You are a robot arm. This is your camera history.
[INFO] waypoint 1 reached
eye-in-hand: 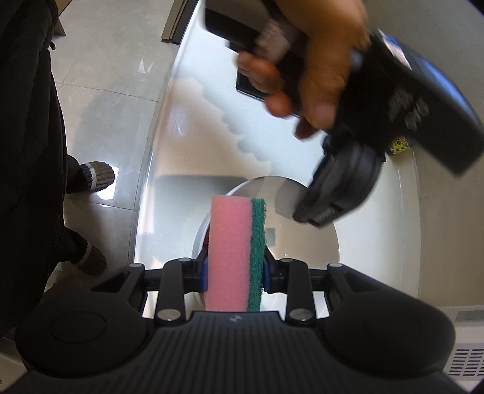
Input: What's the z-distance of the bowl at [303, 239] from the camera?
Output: approx. 226 millimetres
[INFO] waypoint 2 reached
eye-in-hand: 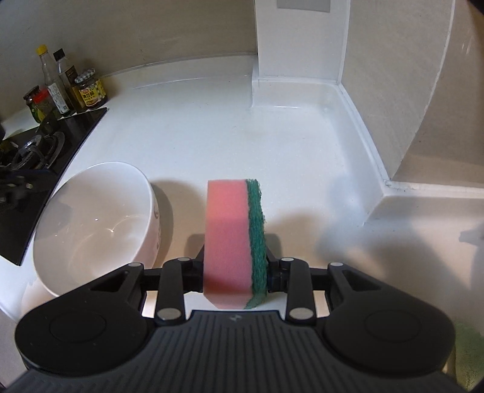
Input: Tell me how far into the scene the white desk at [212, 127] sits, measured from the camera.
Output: approx. 363 millimetres
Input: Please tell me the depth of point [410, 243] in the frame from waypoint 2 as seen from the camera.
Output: approx. 208 millimetres
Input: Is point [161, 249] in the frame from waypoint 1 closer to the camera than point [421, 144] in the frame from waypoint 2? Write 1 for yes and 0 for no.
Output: 0
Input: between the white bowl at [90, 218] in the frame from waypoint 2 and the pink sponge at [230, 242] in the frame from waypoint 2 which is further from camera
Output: the white bowl
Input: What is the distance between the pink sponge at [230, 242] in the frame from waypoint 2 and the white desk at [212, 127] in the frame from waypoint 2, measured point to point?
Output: approx. 288 millimetres
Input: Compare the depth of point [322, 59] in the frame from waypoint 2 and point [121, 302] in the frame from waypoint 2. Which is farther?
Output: point [322, 59] in the frame from waypoint 2
